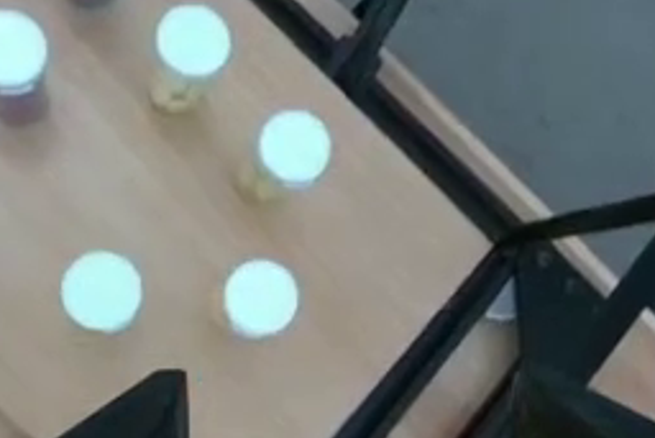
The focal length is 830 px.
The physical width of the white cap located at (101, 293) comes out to 1.0 inches.
